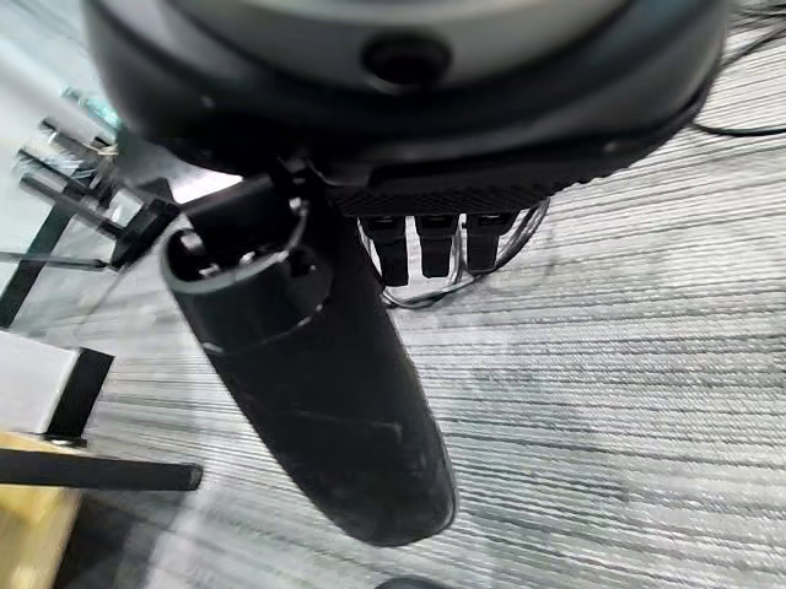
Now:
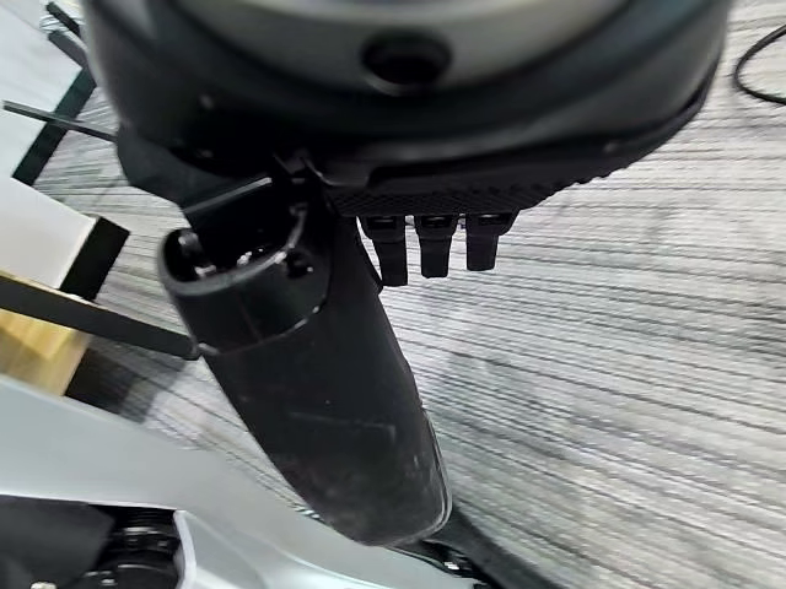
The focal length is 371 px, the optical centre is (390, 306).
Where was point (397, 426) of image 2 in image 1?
on the gripper
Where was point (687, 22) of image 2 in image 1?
on the gripper
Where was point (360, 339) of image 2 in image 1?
on the gripper
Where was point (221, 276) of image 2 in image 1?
on the gripper
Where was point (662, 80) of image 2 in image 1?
on the gripper
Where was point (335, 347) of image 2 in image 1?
on the gripper
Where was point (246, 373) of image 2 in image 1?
on the gripper
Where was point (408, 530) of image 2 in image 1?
on the gripper
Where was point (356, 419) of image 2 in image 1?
on the gripper
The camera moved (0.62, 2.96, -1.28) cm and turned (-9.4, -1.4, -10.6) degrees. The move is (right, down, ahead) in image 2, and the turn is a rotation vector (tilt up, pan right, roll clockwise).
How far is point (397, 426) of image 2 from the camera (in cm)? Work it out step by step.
In image 1: it moves with the camera, so can't triangulate
Estimated depth ≈ 8.8 cm
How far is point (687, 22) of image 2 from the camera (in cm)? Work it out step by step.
In image 1: it moves with the camera, so can't triangulate
Estimated depth ≈ 3.8 cm
